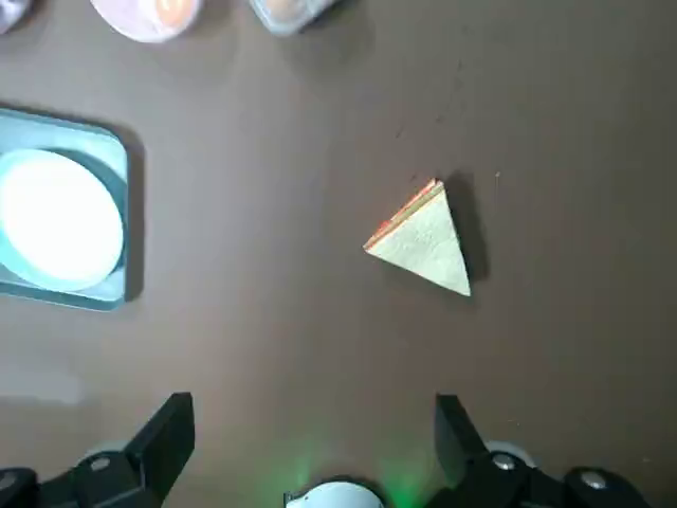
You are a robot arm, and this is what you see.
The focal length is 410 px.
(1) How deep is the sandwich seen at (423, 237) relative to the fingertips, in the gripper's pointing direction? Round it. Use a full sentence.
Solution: The approach-axis offset between the TCP and the sandwich seen at (423, 237) is 34cm.
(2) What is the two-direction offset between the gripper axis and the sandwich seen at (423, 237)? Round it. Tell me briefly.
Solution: You'd move 11cm right and 4cm up.
